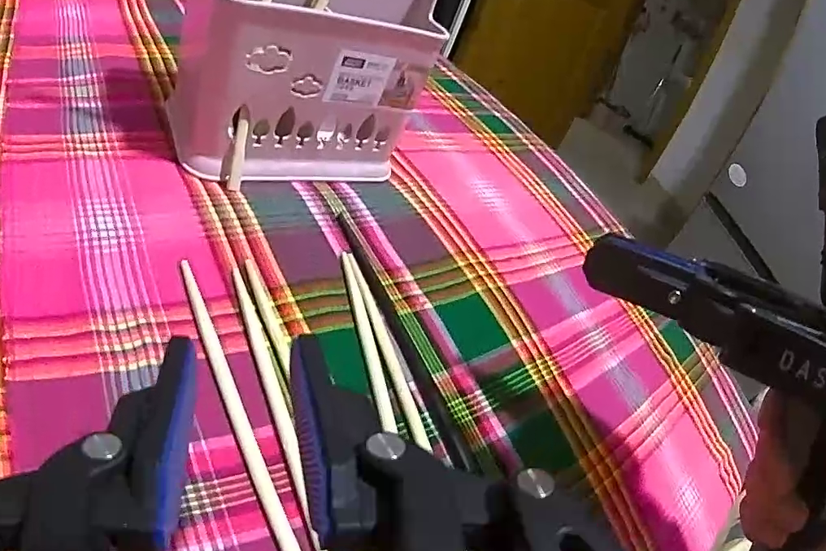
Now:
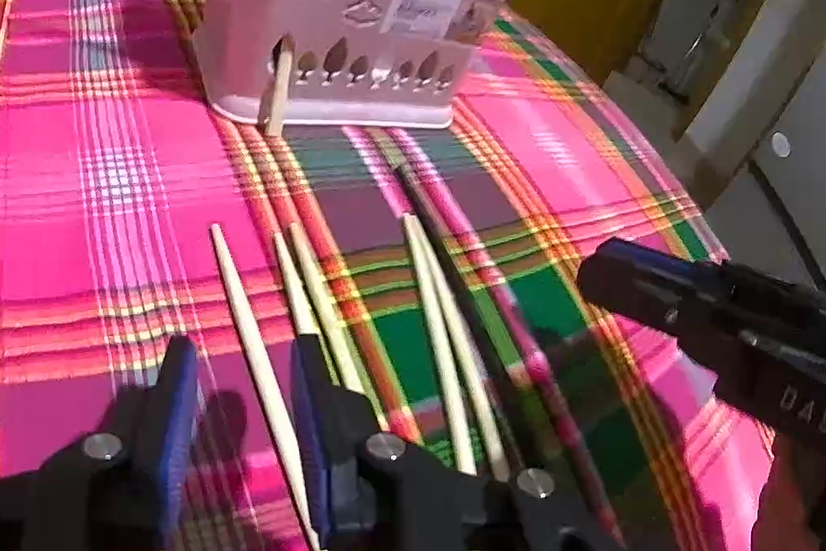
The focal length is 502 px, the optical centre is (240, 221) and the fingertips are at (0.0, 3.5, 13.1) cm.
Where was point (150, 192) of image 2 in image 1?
[132, 235]
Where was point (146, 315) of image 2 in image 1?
[129, 330]
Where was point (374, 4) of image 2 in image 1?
[316, 78]
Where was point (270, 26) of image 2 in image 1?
[230, 99]
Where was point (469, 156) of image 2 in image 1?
[405, 204]
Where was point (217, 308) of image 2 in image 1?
[186, 325]
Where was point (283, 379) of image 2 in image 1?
[240, 383]
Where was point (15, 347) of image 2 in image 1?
[23, 353]
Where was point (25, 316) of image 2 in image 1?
[31, 329]
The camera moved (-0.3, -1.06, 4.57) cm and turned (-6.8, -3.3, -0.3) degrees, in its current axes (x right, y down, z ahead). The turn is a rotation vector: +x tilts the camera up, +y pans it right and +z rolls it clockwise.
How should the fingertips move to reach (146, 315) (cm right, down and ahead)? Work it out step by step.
Same point in image 1: (129, 330)
Lens distortion: small
Without the rotation = (129, 330) rotated by (6.8, 3.3, 0.3) degrees = (160, 268)
Disparity in y = 268 − 315 = -47 px
Pixels from centre = 268 − 221 = 47 px
Depth = (focal length × move down − pixels from centre × move ahead) ÷ disparity = (502 × (-1.06) − 47 × 4.57) ÷ (-47) = (-532.12 − 214.79) ÷ (-47) = -746.91 ÷ (-47) = 15.9 cm
Right of the camera = (x − centre x) × depth ÷ focal length = (146 − 240) × 15.9 ÷ 502 = -3.0 cm
Down from the camera = (y − centre y) × depth ÷ focal length = (315 − 221) × 15.9 ÷ 502 = 3.0 cm
From the fingertips = (right, down, depth) − fingertips = (-3.0, 3.0, 15.9) − (0.0, 3.5, 13.1) = (-3.0, -0.5, 2.8) cm
Between the fingers? no
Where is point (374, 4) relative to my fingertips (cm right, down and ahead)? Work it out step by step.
Same point in image 1: (316, 78)
Lens distortion: too large to triangulate
Depth ≈ 20.6 cm
Right of the camera ≈ 6.1 cm
Down from the camera ≈ -9.8 cm
From the fingertips = (right, down, depth) − fingertips = (6.1, -9.8, 20.6) − (0.0, 3.5, 13.1) = (6.1, -13.3, 7.5) cm
Between the fingers? no
